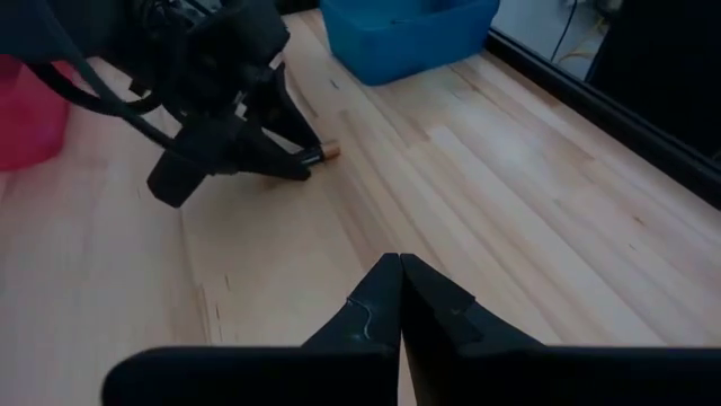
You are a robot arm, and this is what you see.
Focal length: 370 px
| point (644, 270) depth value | 25.5 centimeters |
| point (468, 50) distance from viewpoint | 43.9 centimeters |
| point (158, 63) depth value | 23.6 centimeters |
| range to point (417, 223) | 28.7 centimeters |
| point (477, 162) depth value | 32.9 centimeters |
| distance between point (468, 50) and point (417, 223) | 26.6 centimeters |
